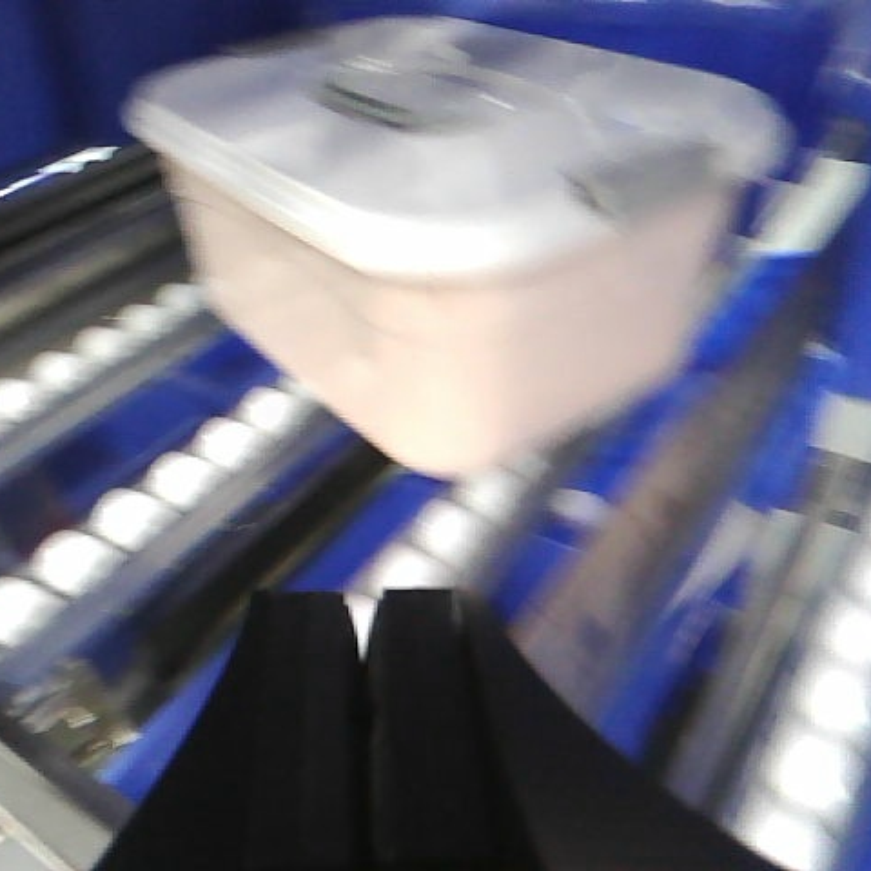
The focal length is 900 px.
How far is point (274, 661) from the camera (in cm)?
9.8
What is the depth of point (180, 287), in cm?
66.9
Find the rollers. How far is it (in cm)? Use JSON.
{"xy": [120, 527], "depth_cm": 46.0}
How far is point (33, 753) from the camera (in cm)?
34.9
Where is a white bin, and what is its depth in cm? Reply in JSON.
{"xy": [454, 254], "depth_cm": 33.1}
